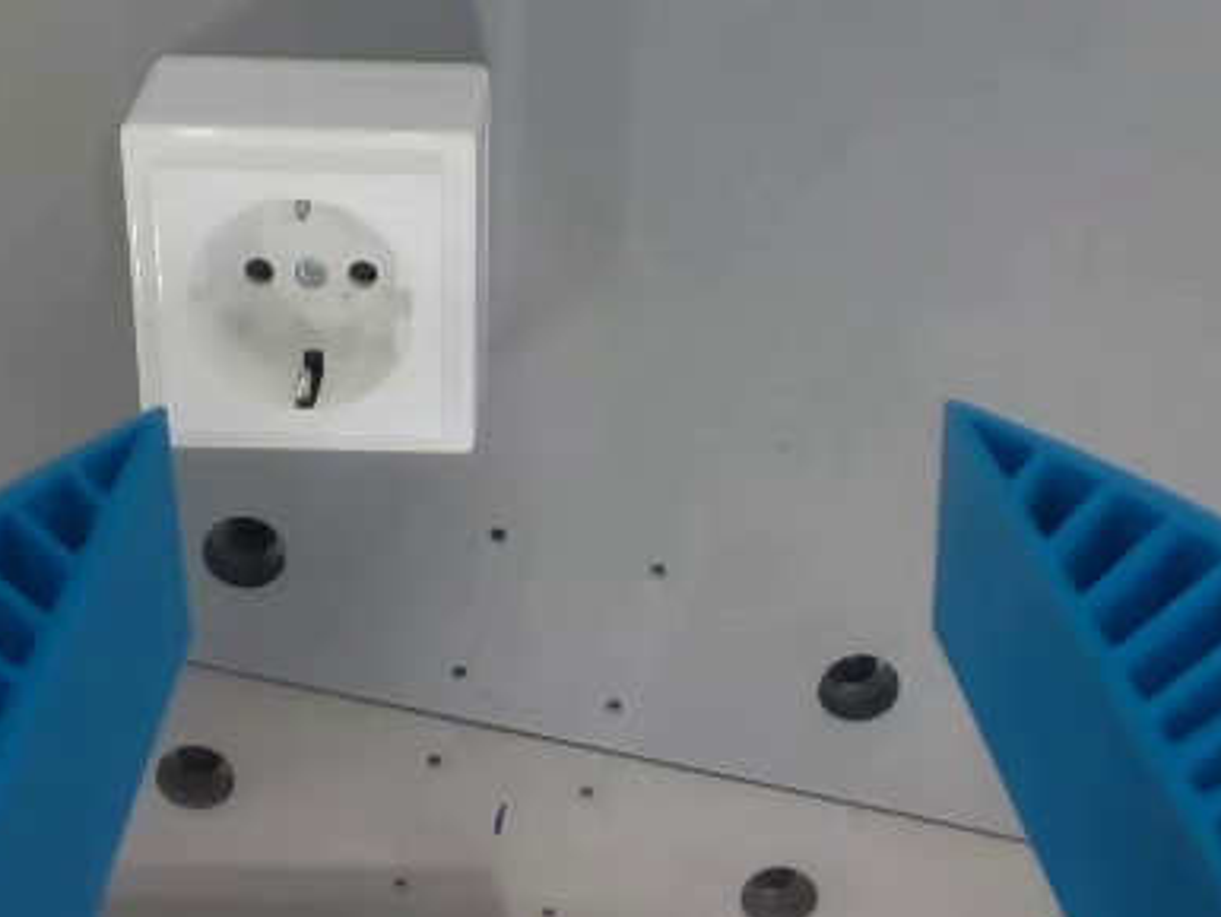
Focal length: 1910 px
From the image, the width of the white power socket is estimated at 6.0 centimetres.
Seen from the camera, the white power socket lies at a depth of 35.1 centimetres.
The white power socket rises 4.7 centimetres from the table.
